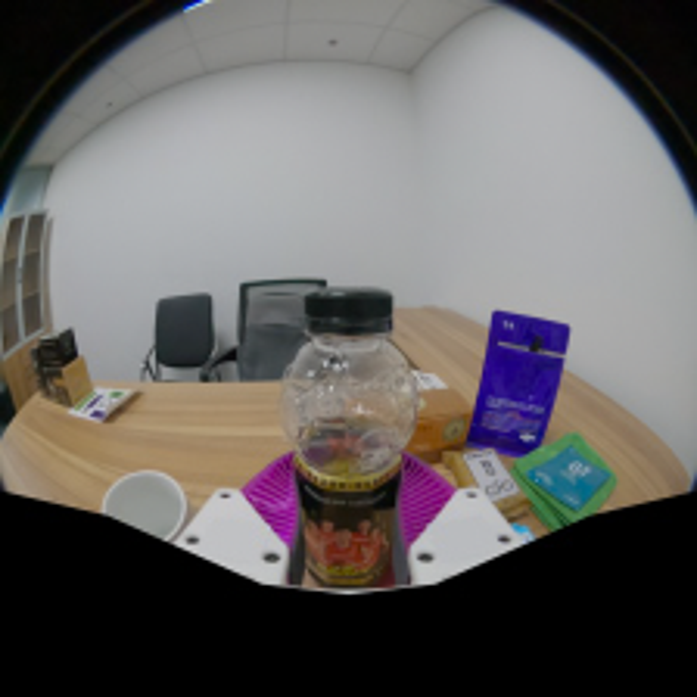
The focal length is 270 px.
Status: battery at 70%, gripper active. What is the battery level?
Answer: 70%
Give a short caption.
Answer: A gripper holds a clear bottle with a black cap above a wooden office desk.
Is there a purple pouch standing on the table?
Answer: Yes, a purple pouch is standing on the right side of the table.
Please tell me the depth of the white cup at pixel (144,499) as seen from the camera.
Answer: Estimated at 16.2 cm.
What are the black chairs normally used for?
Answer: They are normally used for sitting on.
